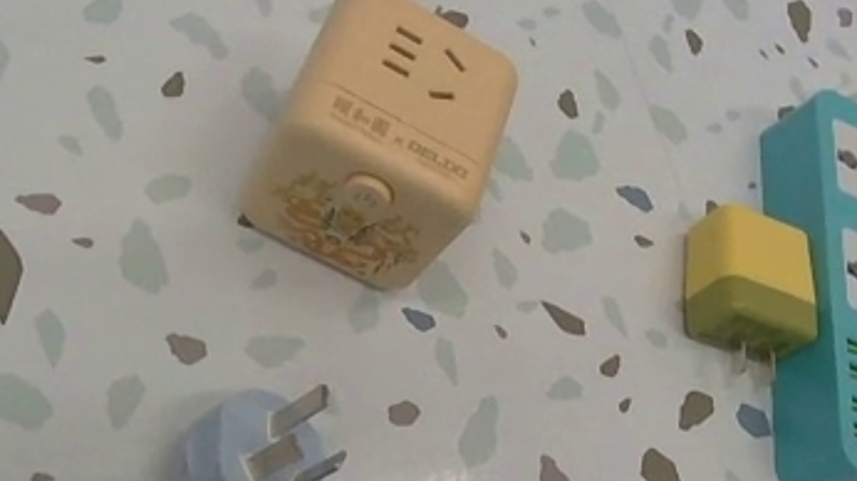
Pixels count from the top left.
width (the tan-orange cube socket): 0.05 m
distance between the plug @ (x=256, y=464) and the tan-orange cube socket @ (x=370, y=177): 0.08 m
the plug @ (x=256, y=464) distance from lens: 0.24 m
